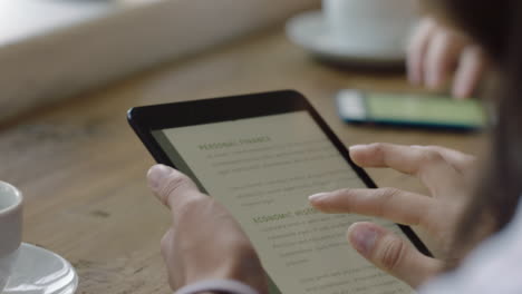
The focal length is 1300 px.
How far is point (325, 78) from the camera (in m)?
1.27
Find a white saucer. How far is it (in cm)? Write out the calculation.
Location: (338, 49)
Endpoints: (287, 27), (403, 62)
Span in pixels = sqrt((403 - 287)^2 + (62 - 27)^2) = 121 px
Actual span: about 12.2 cm
Distance from the camera = focal length * actual span / span in pixels = 1300 * 12.2 / 121 = 131.1 cm
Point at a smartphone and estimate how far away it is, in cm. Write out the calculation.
Location: (411, 110)
Endpoints: (337, 104), (485, 116)
Span in pixels = sqrt((485 - 337)^2 + (116 - 104)^2) = 148 px
Actual span: about 13.0 cm
Distance from the camera = focal length * actual span / span in pixels = 1300 * 13.0 / 148 = 114.2 cm
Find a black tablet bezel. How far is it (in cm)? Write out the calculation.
Location: (237, 113)
Endpoints: (132, 108), (428, 251)
Span in pixels = sqrt((428 - 132)^2 + (251 - 108)^2) = 329 px
Actual span: about 20.7 cm
Distance from the camera = focal length * actual span / span in pixels = 1300 * 20.7 / 329 = 81.8 cm
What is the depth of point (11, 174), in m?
0.99
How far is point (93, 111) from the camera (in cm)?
116.2
